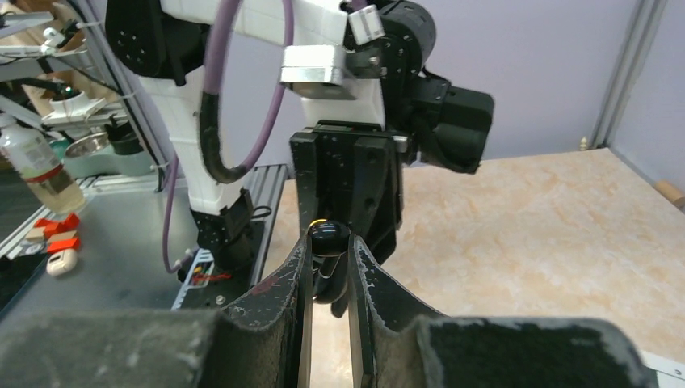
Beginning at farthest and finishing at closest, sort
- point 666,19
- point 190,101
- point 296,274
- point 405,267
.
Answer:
point 666,19 → point 405,267 → point 190,101 → point 296,274

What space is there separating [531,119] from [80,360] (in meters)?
0.892

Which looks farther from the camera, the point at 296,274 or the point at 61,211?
the point at 61,211

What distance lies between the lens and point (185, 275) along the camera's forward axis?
60.5cm

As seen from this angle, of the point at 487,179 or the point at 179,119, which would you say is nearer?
the point at 179,119

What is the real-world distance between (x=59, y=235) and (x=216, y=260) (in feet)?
1.312

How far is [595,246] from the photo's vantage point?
0.543 meters

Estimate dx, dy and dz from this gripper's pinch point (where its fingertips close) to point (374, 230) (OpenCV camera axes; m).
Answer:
(0.028, 0.006, 0.116)

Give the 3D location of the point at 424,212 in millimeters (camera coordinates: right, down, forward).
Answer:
(153, 30, 657)

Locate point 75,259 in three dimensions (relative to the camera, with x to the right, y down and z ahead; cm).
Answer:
(-50.8, 11.9, 65.6)

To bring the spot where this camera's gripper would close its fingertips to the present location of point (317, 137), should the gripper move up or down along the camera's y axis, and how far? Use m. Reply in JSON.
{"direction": "up", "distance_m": 0.061}

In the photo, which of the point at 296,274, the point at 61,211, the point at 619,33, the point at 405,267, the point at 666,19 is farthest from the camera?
the point at 61,211

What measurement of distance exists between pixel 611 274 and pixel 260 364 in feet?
2.019

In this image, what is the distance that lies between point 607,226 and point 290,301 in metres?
0.665

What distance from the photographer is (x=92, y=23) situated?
2.102ft

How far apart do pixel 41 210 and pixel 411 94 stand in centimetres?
94.8

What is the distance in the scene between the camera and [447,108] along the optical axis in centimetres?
28.4

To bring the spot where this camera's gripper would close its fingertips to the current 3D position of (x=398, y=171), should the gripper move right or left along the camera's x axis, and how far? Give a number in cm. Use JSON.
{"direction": "right", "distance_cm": 4.5}

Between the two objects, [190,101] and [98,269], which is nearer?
[190,101]

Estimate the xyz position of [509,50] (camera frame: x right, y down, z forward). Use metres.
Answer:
(0.332, -0.291, 0.691)

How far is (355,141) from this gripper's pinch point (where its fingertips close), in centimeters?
10.7

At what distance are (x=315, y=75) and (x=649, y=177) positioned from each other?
2.501ft

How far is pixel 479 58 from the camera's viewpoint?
0.702 metres

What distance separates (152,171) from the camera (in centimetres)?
90.9

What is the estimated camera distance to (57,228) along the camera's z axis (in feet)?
2.395

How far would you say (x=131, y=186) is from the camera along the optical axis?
2.849 feet

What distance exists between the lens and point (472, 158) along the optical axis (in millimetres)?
297
